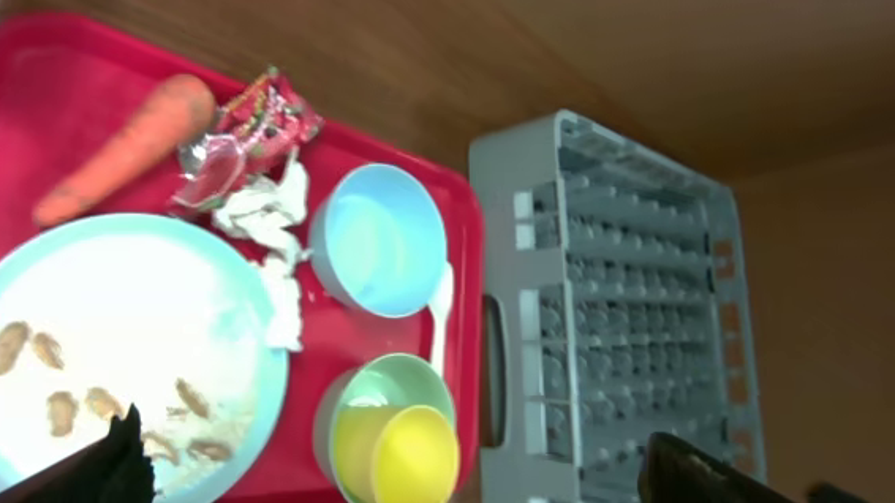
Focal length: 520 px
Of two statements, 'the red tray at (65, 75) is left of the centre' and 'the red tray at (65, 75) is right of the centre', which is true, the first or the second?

the first

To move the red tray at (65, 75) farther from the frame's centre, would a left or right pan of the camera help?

right

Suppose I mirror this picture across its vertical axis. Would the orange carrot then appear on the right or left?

right

